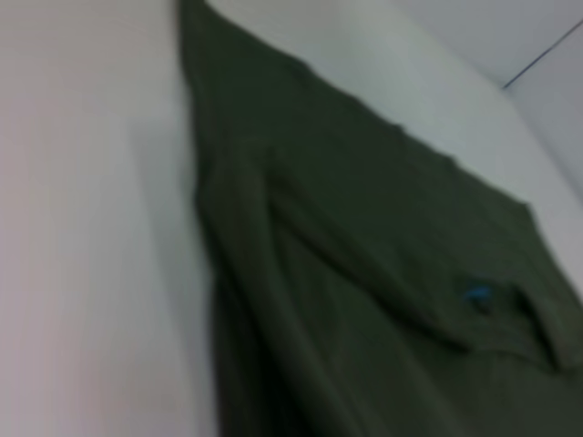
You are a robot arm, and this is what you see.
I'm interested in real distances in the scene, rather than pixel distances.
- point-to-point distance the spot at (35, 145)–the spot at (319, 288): 16 cm.
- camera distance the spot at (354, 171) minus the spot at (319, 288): 13 cm.
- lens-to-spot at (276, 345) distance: 27 cm.
